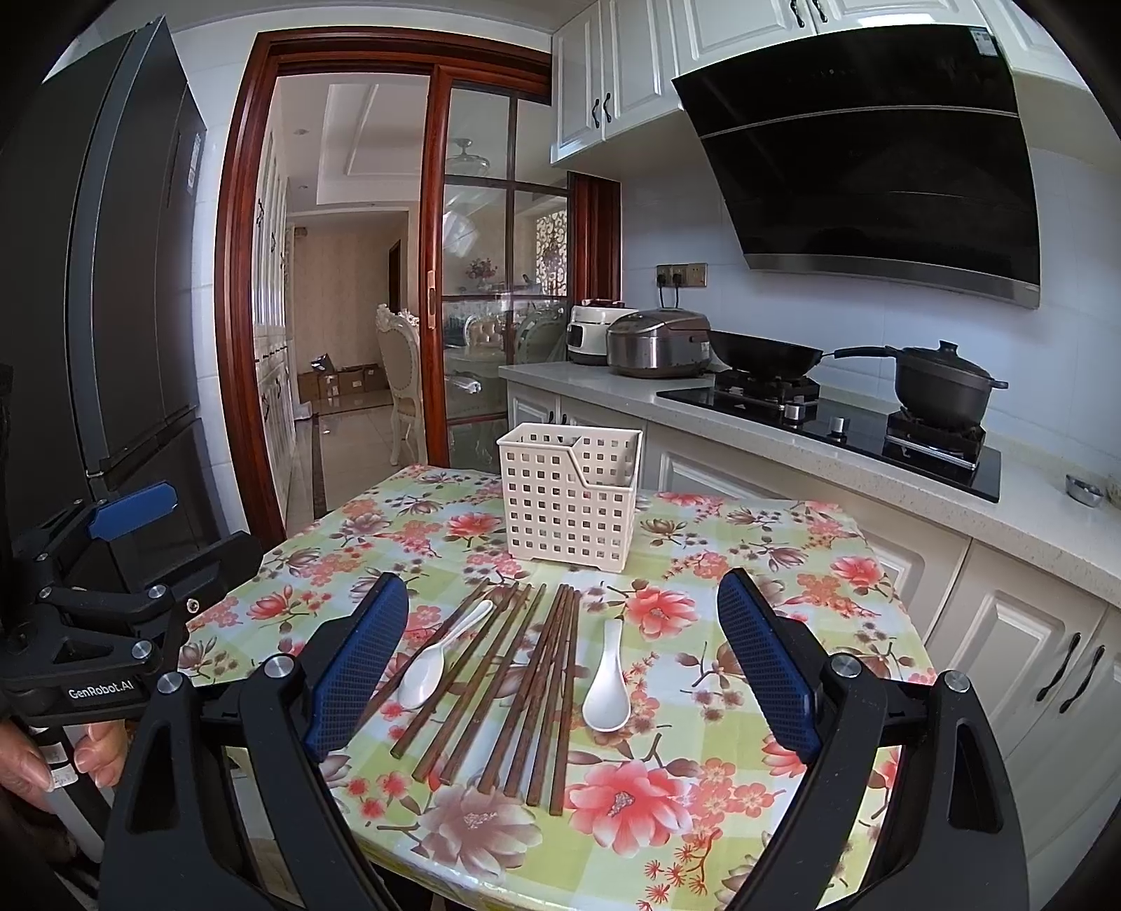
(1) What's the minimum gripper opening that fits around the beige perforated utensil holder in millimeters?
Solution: 146 millimeters
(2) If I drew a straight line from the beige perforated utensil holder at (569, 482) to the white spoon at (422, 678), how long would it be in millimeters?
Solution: 249 millimeters
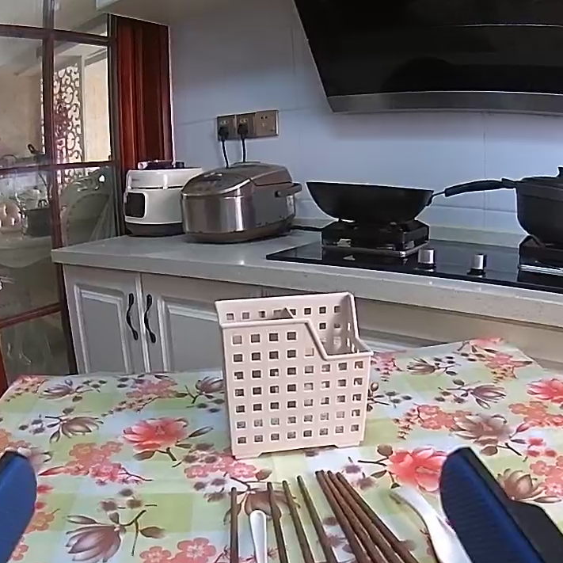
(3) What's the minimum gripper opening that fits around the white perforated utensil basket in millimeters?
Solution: 143 millimeters
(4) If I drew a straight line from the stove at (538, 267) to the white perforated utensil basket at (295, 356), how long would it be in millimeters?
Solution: 688 millimeters
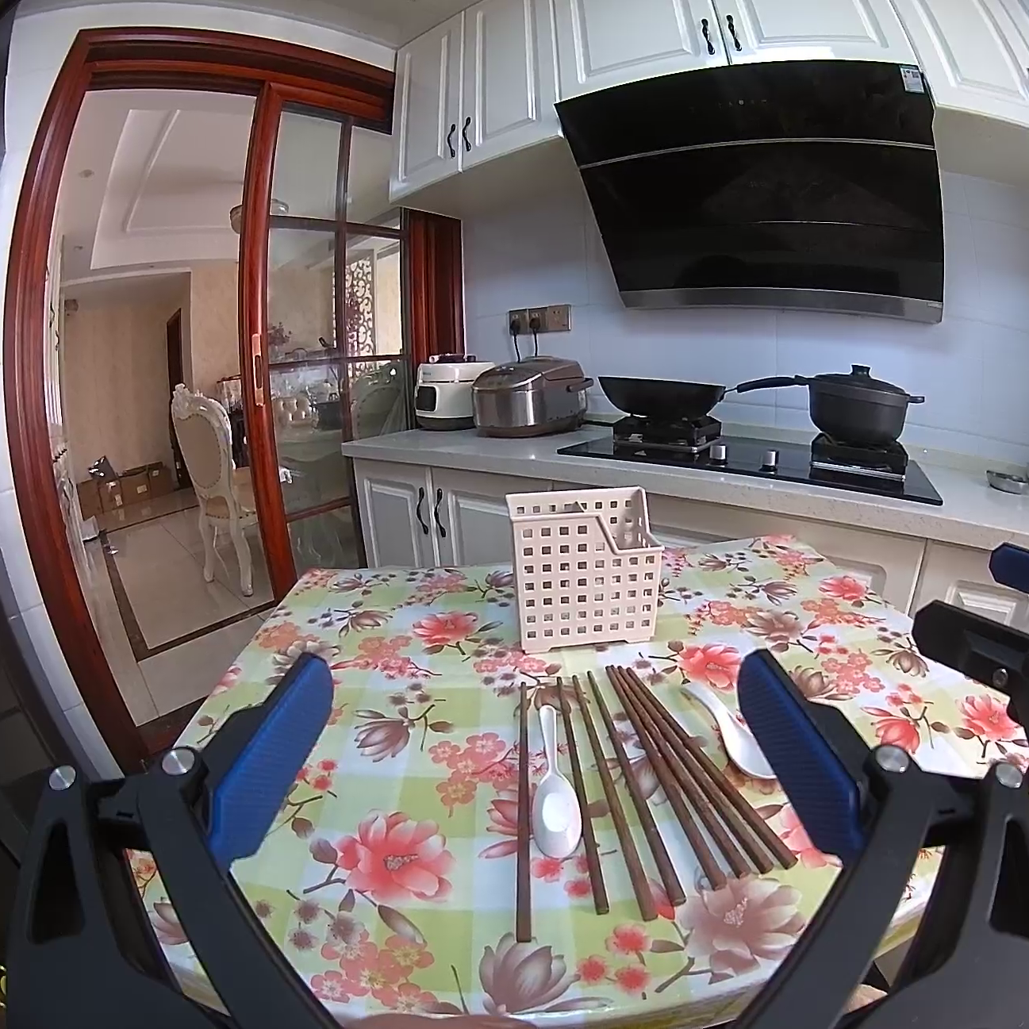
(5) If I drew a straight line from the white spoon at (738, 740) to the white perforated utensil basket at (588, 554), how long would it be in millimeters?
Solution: 219 millimeters
